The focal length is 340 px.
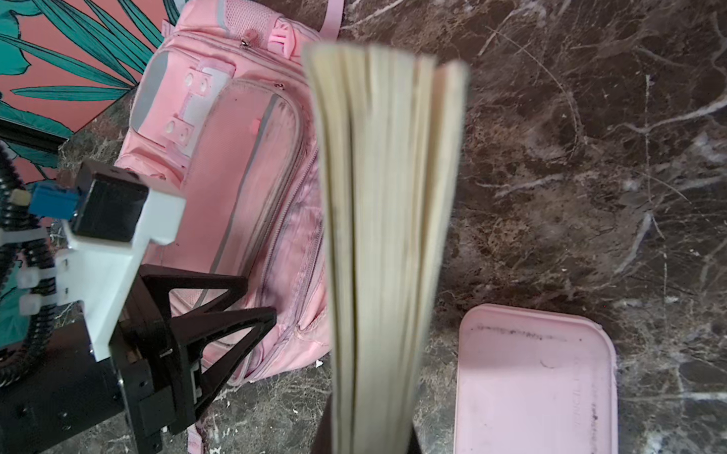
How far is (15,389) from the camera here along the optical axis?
0.17 m

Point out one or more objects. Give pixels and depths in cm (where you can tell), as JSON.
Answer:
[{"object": "blue book", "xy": [384, 240]}, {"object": "bag", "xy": [247, 162], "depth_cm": 32.4}, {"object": "flat pink pencil case", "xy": [535, 412], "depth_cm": 21.2}]

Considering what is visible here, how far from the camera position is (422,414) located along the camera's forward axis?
276 millimetres

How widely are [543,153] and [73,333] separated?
324 millimetres

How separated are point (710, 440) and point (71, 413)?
34.8 centimetres

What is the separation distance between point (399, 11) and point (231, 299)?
0.30 meters

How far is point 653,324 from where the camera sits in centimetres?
21.3

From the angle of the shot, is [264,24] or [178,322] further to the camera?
[264,24]

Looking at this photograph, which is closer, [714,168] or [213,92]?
[714,168]

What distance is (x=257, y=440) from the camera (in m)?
0.35

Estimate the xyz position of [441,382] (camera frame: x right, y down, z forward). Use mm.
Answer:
(61, 114, 272)

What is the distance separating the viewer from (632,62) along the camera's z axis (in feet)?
0.77

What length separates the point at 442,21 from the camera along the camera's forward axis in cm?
31.2

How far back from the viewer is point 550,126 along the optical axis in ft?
0.84

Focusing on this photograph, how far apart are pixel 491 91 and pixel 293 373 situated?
1.003 feet

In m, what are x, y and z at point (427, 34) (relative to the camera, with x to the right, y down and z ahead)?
(0.061, -0.172, 0.317)

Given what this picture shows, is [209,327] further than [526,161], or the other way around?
[526,161]

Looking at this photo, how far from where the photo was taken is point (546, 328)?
21.6 cm
